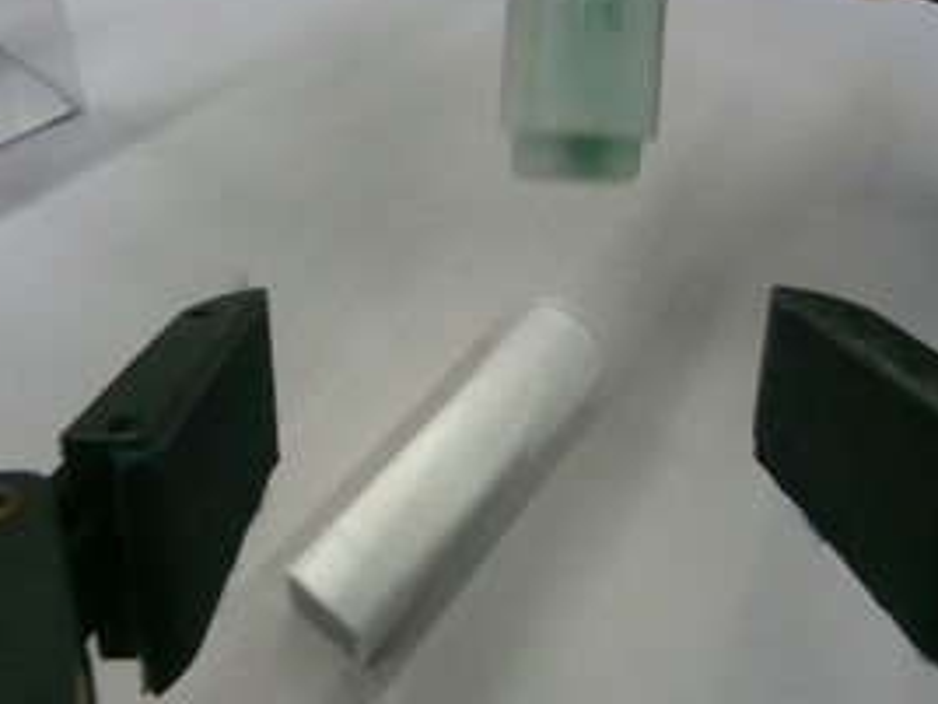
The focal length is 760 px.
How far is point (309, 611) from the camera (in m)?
0.145
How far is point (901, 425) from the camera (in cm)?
7.6
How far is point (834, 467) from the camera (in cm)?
8.7
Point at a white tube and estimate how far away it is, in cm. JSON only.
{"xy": [358, 576], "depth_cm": 13.9}
